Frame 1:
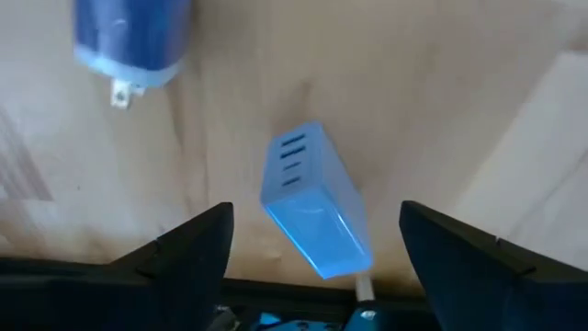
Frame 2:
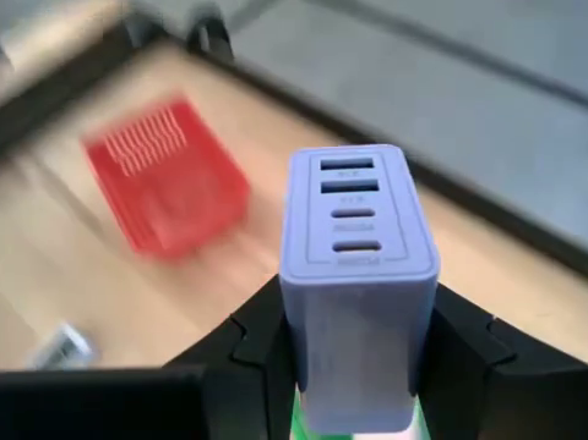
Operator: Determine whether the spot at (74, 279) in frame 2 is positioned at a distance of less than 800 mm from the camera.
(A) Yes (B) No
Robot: (A) Yes
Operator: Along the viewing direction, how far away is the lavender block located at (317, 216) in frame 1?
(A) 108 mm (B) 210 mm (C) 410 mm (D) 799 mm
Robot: (A) 108 mm
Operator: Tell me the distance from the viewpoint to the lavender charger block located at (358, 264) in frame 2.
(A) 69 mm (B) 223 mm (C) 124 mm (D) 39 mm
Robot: (A) 69 mm
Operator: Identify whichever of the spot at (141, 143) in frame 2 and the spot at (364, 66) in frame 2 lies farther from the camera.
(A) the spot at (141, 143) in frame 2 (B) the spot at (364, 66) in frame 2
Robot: (B) the spot at (364, 66) in frame 2
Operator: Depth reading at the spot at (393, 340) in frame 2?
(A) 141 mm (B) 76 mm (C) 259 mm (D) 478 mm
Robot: (B) 76 mm
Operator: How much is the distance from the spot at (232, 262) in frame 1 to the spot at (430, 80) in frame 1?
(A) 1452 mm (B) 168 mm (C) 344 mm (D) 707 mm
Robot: (B) 168 mm
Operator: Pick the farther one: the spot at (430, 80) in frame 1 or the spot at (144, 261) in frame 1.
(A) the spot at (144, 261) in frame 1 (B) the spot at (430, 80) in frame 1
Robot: (B) the spot at (430, 80) in frame 1
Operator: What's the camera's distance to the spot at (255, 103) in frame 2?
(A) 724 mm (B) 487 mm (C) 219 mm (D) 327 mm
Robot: (B) 487 mm
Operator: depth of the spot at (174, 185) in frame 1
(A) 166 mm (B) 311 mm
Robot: (A) 166 mm
